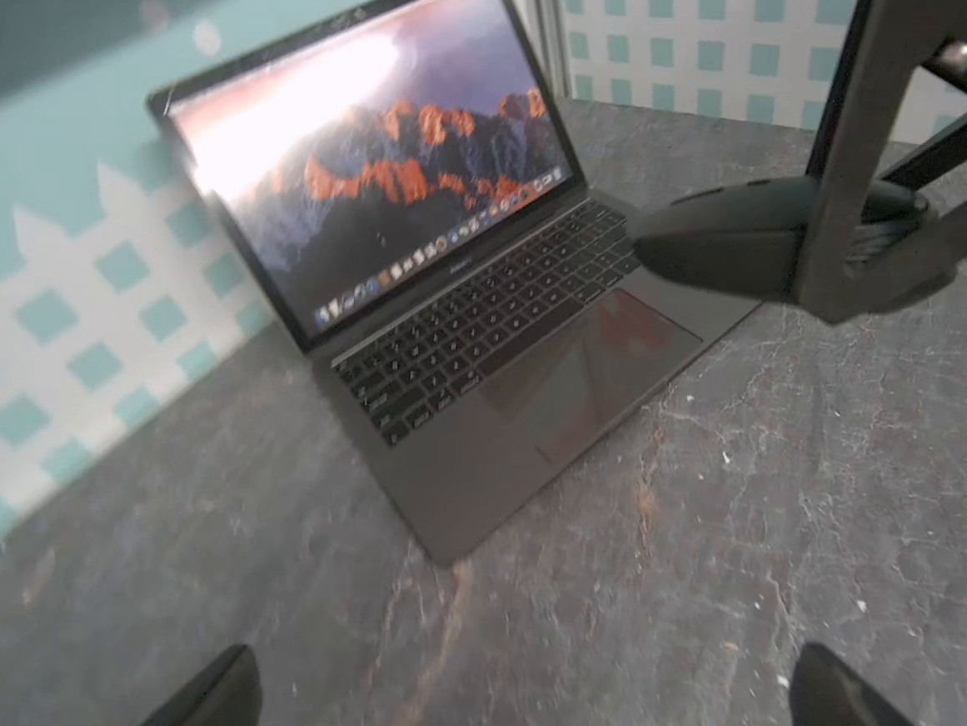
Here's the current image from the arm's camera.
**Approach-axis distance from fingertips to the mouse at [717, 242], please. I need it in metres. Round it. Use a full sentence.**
Measured along the approach axis, the fingertips are short of the mouse at [717, 242] by 0.11m.

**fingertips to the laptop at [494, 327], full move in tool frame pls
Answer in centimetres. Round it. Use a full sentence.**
The TCP reaches the laptop at [494, 327] after a tool-frame translation of 2cm left, 9cm down and 34cm forward.

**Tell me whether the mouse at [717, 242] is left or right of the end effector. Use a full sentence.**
To bring the tool in line with the mouse at [717, 242], nudge it right.

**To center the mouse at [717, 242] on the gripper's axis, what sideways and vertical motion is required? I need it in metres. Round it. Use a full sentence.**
To center the mouse at [717, 242] on the tool axis, the gripper moves 0.06m right and 0.04m up.

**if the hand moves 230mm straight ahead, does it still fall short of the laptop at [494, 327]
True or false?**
true

